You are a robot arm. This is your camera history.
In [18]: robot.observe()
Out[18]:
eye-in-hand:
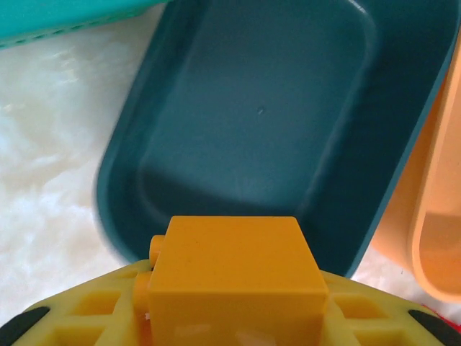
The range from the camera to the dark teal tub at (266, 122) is 21.8 cm.
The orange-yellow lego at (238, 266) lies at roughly 6.3 cm from the camera.
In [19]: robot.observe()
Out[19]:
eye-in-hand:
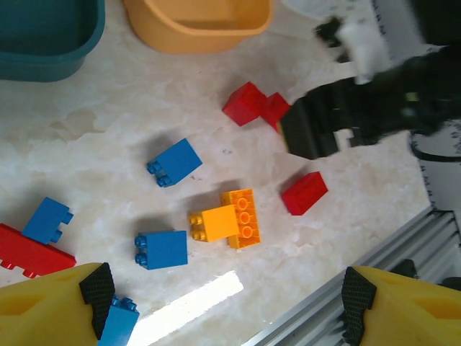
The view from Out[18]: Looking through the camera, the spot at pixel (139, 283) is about 6.8 cm away.
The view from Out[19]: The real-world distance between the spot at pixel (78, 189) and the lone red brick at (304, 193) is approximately 26.1 cm.
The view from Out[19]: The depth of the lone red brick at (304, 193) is 36.8 cm.
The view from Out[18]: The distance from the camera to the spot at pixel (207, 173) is 21.3 cm.
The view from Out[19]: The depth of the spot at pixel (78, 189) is 25.7 cm.
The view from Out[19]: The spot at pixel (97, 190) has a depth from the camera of 26.5 cm.
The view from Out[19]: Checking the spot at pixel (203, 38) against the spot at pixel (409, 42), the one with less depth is the spot at pixel (203, 38).
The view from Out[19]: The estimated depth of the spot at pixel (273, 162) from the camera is 37.7 cm.
